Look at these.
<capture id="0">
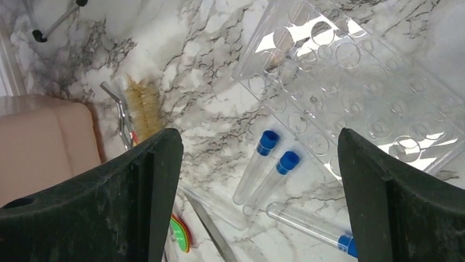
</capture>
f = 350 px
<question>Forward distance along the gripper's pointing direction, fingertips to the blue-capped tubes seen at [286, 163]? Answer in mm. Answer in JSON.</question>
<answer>{"result_mm": 47}</answer>
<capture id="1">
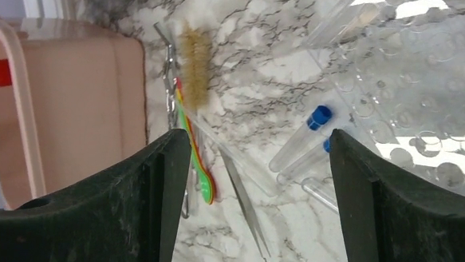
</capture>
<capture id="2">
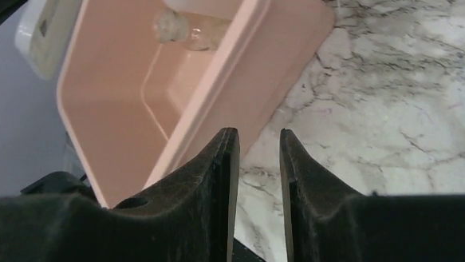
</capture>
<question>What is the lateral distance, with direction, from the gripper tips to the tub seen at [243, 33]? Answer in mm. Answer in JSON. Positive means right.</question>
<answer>{"right_mm": -12}</answer>
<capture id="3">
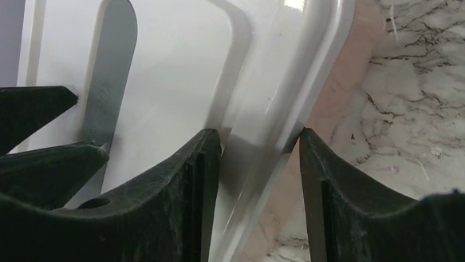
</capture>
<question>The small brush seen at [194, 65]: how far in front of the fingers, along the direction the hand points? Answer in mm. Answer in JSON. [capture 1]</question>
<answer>{"result_mm": 160}</answer>
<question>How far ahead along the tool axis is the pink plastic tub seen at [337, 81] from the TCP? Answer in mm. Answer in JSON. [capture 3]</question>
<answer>{"result_mm": 101}</answer>
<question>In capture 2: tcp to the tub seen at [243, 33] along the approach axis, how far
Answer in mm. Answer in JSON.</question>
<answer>{"result_mm": 87}</answer>
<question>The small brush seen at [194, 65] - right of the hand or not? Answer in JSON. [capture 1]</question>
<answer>{"result": false}</answer>
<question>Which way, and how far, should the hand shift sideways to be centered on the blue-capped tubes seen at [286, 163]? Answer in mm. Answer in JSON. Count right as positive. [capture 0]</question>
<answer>{"right_mm": 17}</answer>
